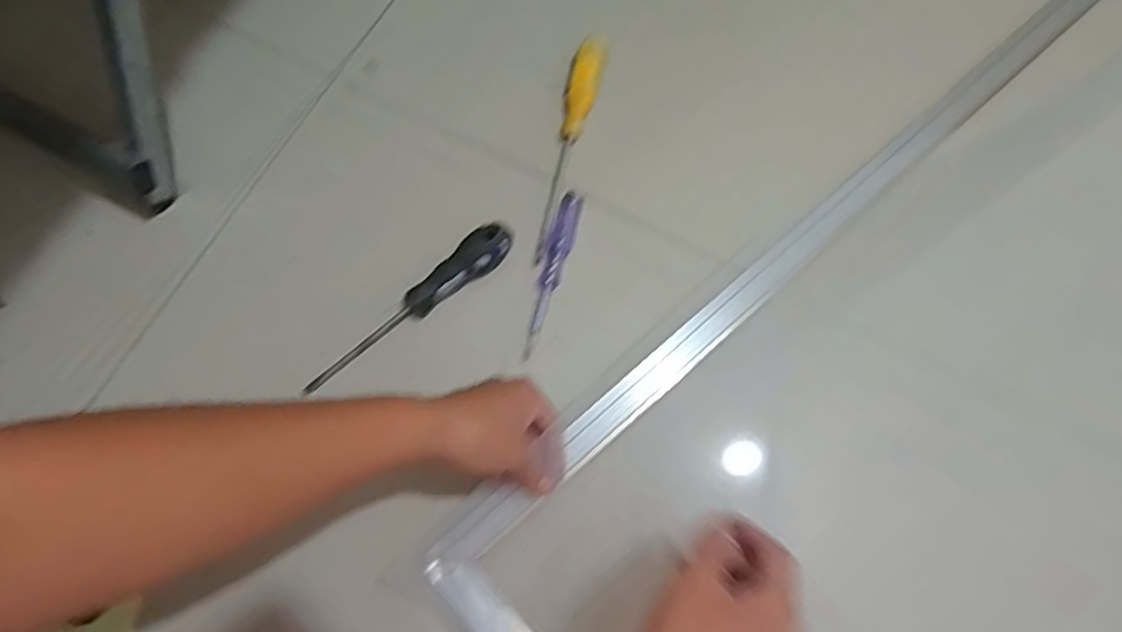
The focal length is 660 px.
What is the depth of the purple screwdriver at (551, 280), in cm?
56.5
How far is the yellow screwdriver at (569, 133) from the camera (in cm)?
58.6
